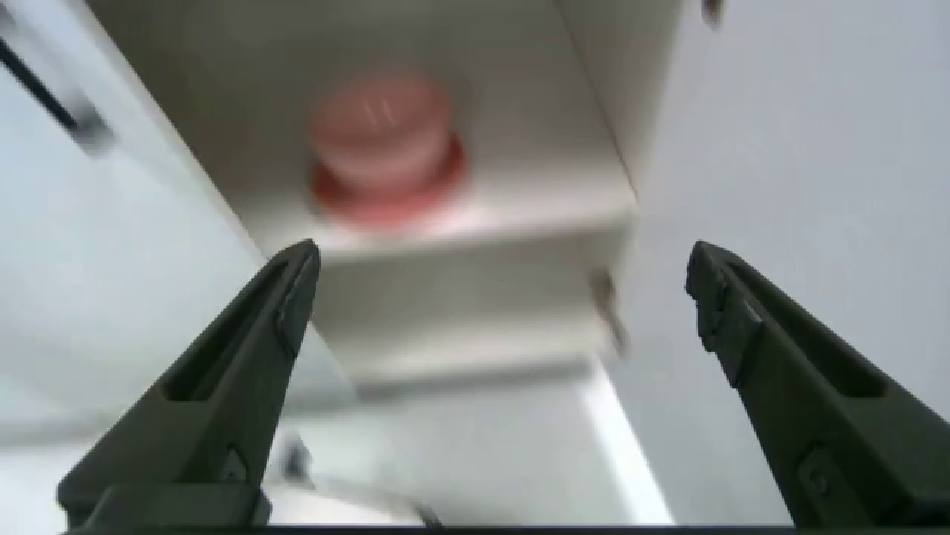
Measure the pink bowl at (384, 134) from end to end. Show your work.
Physical span ≈ 13.6 cm
Endpoints: (310, 134), (449, 134)
Span in pixels = 449 - 310 = 139 px
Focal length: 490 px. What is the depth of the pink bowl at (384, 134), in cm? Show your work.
Depth = focal length * physical span / span in pixels = 490 * 13.6 / 139 = 47.9 cm
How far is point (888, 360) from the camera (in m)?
0.221
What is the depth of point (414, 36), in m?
0.672
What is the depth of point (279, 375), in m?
0.098
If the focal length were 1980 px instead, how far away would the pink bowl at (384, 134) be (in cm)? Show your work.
Depth = focal length * physical span / span in pixels = 1980 * 13.6 / 139 = 193.7 cm
